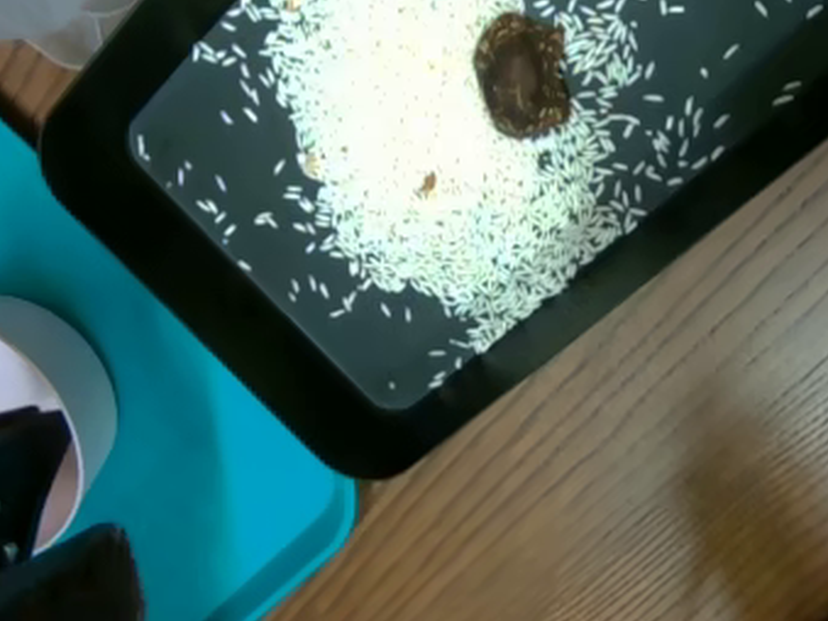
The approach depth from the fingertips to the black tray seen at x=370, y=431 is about 21cm.
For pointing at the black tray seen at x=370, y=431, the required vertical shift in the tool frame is down.
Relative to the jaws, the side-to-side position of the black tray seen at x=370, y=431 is 6cm to the left.
